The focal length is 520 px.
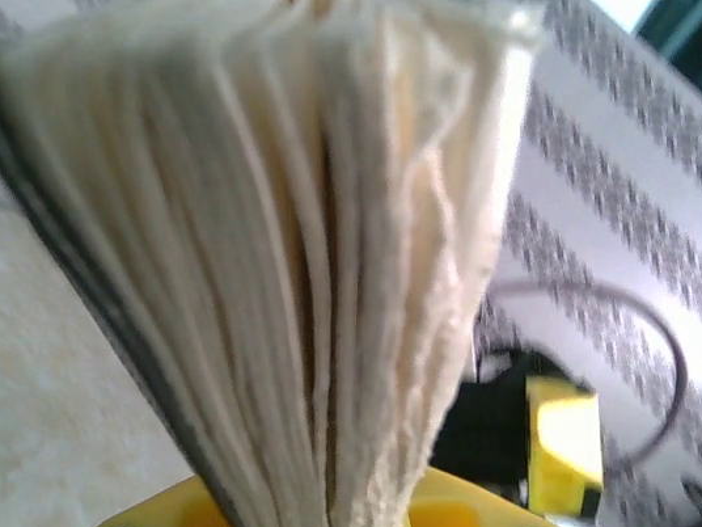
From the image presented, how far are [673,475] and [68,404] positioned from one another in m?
0.811

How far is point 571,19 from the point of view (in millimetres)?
845

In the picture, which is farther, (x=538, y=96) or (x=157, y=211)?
(x=538, y=96)

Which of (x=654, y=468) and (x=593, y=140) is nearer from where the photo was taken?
(x=654, y=468)

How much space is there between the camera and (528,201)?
31.95 inches

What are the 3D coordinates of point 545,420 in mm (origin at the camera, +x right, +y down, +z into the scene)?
(71, 57, 189)

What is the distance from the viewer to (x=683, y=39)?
7.254 ft

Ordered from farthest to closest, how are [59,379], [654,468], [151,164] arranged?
[654,468] > [59,379] > [151,164]

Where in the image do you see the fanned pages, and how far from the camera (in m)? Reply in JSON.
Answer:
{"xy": [308, 231], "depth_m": 0.052}

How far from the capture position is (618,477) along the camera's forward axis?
735mm

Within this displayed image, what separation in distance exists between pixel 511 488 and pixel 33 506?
433 millimetres

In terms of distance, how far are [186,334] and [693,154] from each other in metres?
0.925

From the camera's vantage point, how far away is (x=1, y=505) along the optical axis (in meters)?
0.420

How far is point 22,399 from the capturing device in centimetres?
53.3

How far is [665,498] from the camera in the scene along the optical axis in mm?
719

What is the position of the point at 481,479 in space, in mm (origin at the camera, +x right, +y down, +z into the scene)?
(67, 112, 265)

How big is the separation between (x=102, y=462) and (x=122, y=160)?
2.087ft

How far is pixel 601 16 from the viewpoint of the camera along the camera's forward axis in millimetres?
841
